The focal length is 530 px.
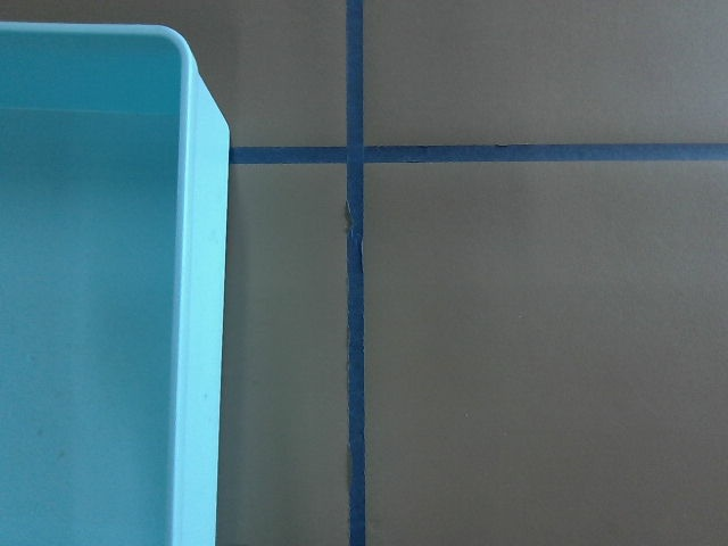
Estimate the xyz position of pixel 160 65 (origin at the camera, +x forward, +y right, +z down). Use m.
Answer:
(0.254, -0.099, -0.100)

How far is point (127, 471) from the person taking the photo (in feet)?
1.062

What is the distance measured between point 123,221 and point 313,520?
0.219 meters

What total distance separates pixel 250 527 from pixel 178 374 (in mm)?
153

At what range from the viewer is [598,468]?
0.329 metres

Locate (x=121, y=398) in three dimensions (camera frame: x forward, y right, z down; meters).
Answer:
(0.323, -0.150, 0.078)

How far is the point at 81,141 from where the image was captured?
322 millimetres

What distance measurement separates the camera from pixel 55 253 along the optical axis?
32.2 cm

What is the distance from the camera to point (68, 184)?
1.056 feet

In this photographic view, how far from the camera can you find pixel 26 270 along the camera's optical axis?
32.2 centimetres

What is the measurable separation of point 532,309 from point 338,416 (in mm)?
138

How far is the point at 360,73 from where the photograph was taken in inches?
12.79

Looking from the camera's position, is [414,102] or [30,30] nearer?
[30,30]

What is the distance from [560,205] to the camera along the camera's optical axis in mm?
327

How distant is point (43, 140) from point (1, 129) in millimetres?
27

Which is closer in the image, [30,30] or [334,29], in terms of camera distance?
[30,30]

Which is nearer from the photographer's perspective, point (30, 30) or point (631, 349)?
point (30, 30)

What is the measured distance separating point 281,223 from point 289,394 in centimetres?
10.6

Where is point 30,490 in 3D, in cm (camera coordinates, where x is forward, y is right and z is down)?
(32.3, -20.7, 13.6)

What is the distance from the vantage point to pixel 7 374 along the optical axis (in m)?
0.322

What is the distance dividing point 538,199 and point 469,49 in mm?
102
